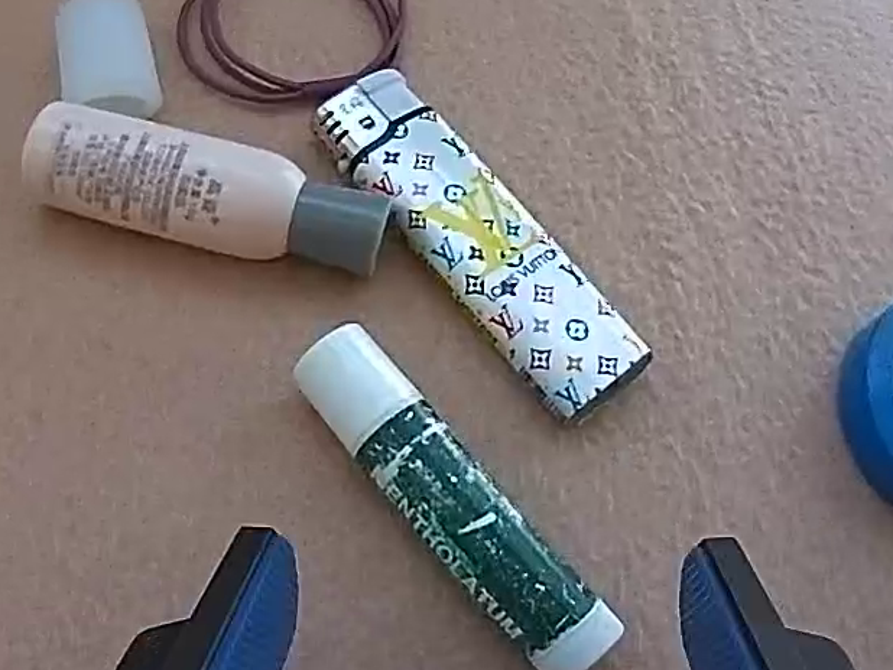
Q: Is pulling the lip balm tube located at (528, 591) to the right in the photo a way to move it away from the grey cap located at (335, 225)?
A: yes
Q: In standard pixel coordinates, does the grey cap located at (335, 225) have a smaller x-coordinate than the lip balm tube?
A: yes
